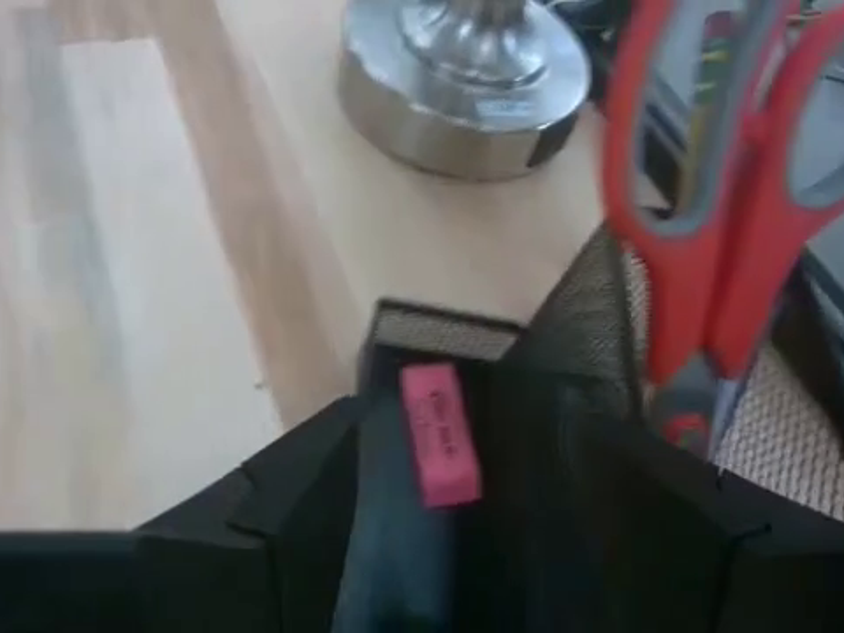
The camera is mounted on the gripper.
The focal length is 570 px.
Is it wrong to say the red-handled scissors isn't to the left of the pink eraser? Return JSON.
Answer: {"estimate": "no"}
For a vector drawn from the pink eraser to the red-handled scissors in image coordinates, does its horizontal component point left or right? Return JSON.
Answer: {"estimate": "right"}
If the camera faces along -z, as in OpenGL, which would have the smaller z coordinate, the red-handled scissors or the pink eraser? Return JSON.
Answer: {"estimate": "the pink eraser"}
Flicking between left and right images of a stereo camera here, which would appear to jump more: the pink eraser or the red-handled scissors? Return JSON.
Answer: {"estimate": "the red-handled scissors"}
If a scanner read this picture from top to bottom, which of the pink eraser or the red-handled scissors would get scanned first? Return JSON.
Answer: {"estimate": "the red-handled scissors"}
